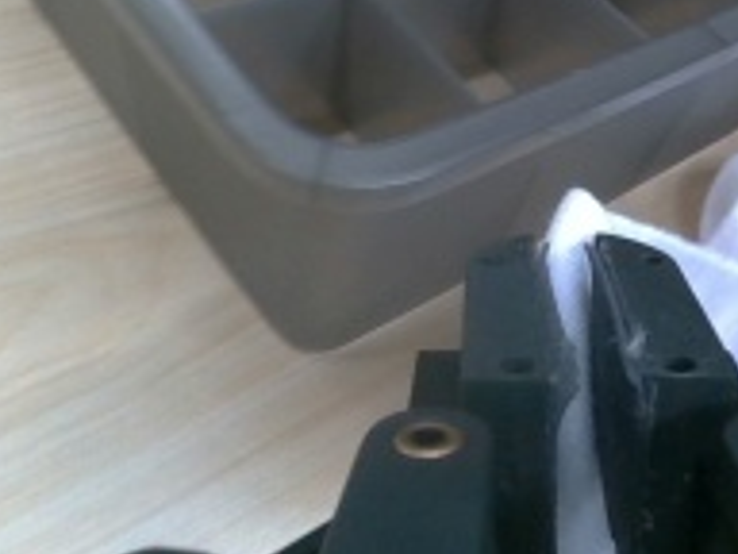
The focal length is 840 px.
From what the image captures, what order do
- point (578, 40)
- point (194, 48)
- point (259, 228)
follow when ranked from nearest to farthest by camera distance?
point (194, 48) → point (259, 228) → point (578, 40)

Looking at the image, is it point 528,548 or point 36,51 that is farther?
point 36,51

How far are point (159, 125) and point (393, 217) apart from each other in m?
0.068

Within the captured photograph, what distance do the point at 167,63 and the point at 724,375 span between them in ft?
0.354

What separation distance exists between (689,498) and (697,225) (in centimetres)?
18.8

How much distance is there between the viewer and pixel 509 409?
0.251ft

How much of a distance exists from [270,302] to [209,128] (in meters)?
0.063

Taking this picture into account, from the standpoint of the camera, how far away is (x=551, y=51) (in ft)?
0.797

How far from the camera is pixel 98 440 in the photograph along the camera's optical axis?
0.617ft

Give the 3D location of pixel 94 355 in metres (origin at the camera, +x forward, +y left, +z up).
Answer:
(0.199, 0.061, -0.018)

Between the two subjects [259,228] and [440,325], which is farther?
[440,325]

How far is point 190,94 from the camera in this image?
14.3cm

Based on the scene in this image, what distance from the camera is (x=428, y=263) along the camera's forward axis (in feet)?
0.631

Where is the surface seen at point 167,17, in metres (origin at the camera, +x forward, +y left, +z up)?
(0.147, 0.034, 0.044)

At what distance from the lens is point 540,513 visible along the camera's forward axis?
0.256ft

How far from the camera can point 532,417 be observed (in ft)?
0.250

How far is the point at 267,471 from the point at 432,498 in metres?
0.130

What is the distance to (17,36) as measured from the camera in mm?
250

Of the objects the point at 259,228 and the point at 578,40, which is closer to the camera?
the point at 259,228

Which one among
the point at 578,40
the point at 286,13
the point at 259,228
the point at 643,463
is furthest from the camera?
the point at 578,40

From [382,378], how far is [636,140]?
8.9 centimetres

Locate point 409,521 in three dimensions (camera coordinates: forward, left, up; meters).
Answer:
(0.062, -0.003, -0.018)

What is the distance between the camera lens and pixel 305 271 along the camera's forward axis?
0.170 m
